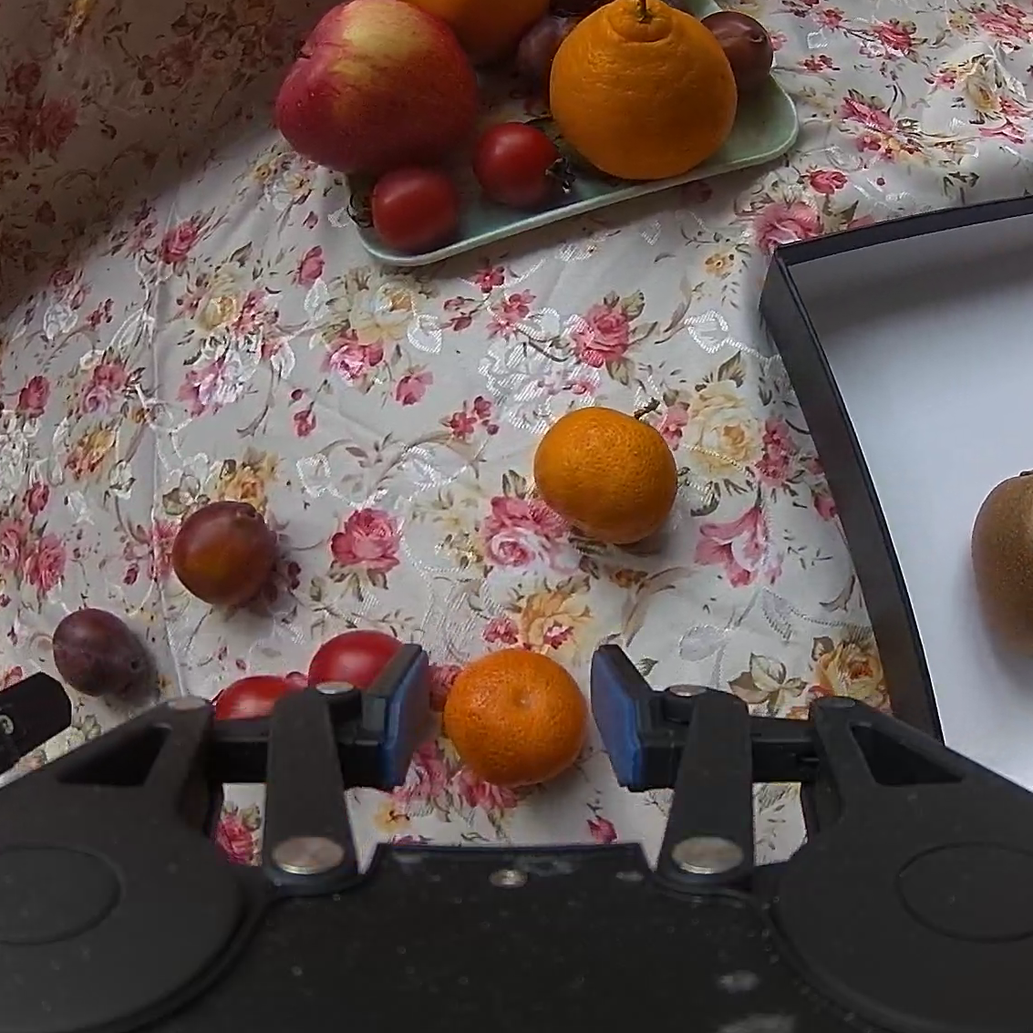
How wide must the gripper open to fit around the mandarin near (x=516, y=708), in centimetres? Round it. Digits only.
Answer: 4
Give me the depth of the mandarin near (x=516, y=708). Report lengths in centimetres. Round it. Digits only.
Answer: 18
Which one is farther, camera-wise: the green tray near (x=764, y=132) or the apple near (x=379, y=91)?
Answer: green tray
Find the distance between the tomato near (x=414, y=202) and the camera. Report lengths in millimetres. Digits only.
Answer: 230
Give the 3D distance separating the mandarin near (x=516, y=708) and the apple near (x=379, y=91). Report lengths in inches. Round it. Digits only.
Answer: 8
